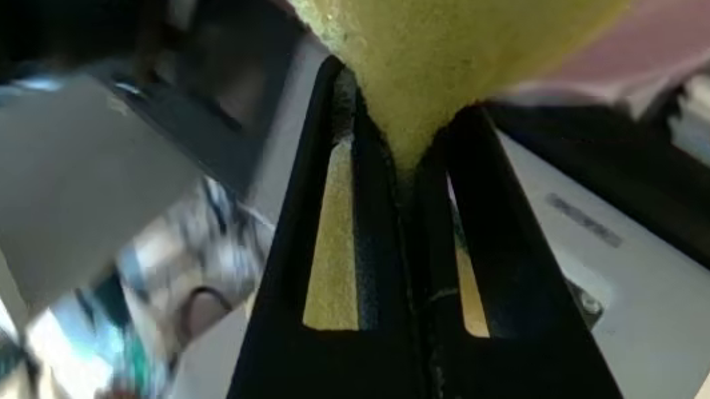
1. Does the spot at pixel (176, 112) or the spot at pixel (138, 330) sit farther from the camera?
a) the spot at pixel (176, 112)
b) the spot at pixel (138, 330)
b
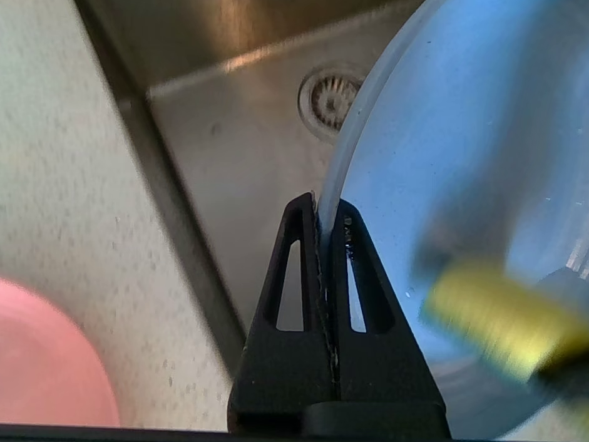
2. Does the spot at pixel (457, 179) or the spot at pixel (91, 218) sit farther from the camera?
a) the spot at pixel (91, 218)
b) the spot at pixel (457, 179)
a
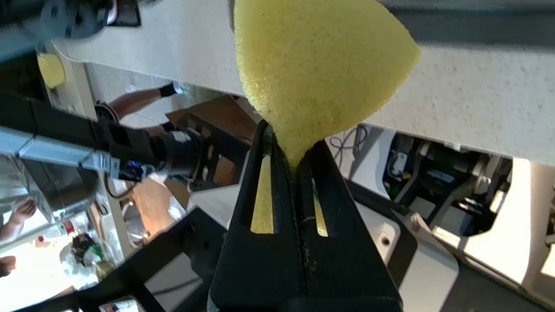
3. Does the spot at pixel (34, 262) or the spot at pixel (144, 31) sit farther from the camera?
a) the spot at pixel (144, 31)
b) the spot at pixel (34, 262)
b
